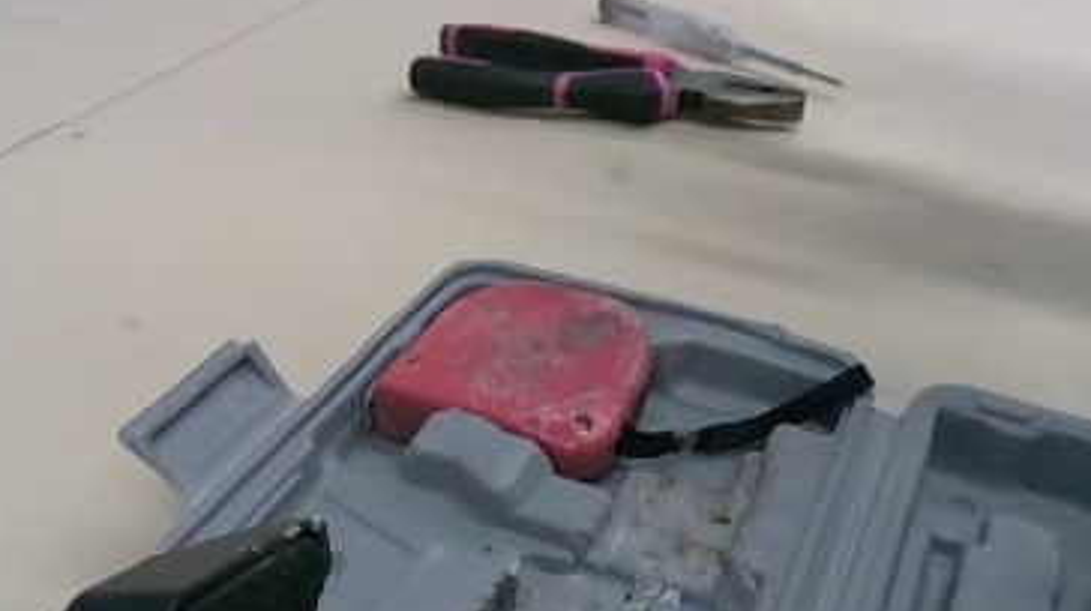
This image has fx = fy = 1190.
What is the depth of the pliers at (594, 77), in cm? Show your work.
Actual size ≈ 15.1 cm
Opposite edges: (416, 60), (804, 99)
Size in the image = sqrt((804 - 416)^2 + (99 - 60)^2) = 390 px
Distance from the camera = focal length * actual size / size in the image = 1190 * 15.1 / 390 = 46.1 cm
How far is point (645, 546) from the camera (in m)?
0.260
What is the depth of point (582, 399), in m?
0.279
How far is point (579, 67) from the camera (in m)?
0.479
